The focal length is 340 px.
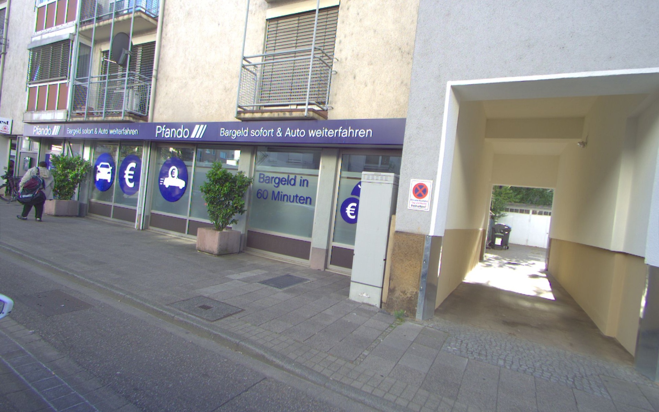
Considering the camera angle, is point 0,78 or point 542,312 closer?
point 542,312

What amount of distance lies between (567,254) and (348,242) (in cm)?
654

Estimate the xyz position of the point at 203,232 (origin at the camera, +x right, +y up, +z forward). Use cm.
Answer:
(-276, -37, 731)

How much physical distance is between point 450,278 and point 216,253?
15.4 ft

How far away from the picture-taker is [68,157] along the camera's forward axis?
1069cm

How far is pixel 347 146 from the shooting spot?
6.52 meters

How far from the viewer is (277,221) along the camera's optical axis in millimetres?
7620

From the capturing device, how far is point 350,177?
681cm

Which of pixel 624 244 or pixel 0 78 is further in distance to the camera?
pixel 0 78

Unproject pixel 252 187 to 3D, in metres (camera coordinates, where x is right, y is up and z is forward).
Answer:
(-1.84, 0.62, 7.91)

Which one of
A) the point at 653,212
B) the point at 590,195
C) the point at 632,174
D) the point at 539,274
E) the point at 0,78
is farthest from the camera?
the point at 0,78

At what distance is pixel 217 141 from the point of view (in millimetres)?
7751

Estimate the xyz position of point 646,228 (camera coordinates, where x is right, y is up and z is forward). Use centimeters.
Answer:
(385, -16, 413)

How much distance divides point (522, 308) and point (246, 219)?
5.93m

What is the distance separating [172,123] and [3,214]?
20.7ft

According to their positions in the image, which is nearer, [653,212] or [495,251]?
[653,212]

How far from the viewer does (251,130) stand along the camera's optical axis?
728 centimetres

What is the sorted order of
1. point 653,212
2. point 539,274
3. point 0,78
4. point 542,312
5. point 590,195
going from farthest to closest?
point 0,78, point 539,274, point 590,195, point 542,312, point 653,212

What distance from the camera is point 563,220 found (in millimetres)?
10098

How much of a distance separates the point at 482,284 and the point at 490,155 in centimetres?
525

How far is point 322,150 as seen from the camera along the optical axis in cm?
709

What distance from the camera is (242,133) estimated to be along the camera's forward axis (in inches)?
291

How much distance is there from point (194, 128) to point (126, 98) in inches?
118
